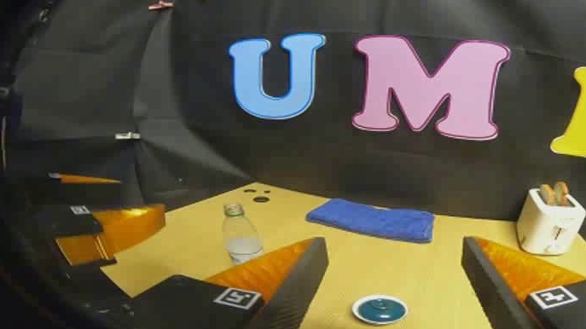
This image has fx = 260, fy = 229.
(1) Seen from the camera, which is farther off, the point at x=390, y=232 or the point at x=512, y=262?
Solution: point at x=390, y=232
(2) Looking from the camera, how much further away is the point at x=344, y=163 than the point at x=527, y=19 in cm? Number only.
Solution: 40.6
(3) From the camera's point of view, which is nearer: the point at x=279, y=72 or the point at x=237, y=245?
Solution: point at x=237, y=245
(4) Camera-to-point at x=501, y=148 range in cm? Number only.
Solution: 45.8
(5) dist the point at x=512, y=262 to the point at x=279, y=72 in cm? Number only.
Solution: 72.6
